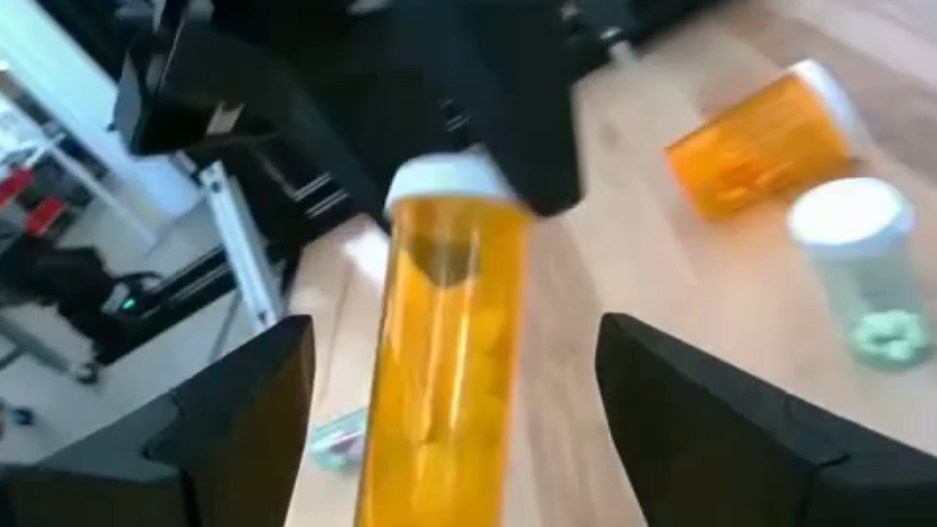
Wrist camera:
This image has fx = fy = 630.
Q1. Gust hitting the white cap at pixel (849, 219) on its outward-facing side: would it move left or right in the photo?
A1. Left.

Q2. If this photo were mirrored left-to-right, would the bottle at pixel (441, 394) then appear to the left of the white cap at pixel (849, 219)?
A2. No.

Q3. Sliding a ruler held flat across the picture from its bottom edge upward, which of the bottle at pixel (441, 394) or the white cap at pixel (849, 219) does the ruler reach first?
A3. The bottle.

